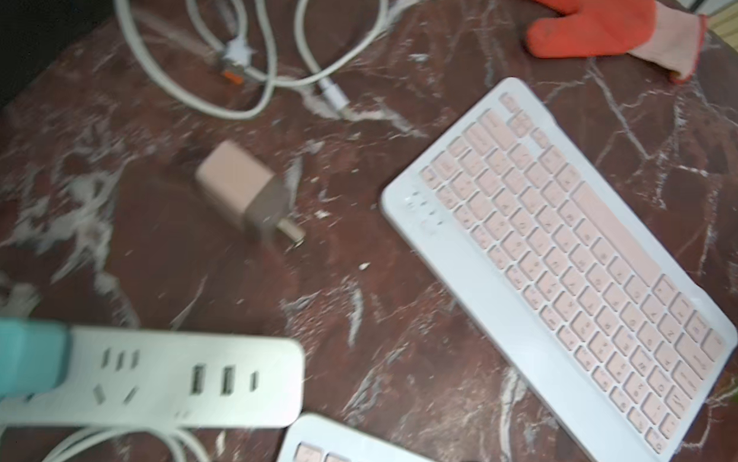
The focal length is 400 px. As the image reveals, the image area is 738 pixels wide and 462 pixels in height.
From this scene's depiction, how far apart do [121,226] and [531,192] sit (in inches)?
10.51

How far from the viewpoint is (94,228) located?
211mm

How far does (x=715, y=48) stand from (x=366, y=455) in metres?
0.45

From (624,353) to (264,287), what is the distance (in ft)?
0.80

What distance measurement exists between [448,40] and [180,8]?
191mm

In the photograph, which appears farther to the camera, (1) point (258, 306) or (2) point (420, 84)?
(2) point (420, 84)

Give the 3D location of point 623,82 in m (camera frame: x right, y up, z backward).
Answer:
(0.209, 0.114, -0.355)

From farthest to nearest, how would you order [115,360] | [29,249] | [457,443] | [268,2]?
[268,2], [457,443], [29,249], [115,360]

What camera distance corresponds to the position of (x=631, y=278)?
0.30m

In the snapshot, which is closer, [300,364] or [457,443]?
[300,364]

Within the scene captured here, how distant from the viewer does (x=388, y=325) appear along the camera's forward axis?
0.24 metres

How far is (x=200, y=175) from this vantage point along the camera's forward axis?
0.651ft

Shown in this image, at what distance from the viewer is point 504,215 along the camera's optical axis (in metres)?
0.28

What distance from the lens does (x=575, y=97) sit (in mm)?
336

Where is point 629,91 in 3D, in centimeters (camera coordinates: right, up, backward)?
(21.3, 10.7, -35.4)

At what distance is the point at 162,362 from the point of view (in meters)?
0.18

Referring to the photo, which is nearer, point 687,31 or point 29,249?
point 29,249

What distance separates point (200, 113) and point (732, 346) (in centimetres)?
40.2

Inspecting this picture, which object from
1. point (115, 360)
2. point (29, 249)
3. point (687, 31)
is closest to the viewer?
point (115, 360)

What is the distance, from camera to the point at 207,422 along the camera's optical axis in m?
0.18

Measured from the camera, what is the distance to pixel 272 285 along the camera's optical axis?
0.758ft

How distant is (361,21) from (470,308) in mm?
204

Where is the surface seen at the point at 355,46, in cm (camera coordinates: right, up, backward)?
(-1.1, 12.2, -29.1)
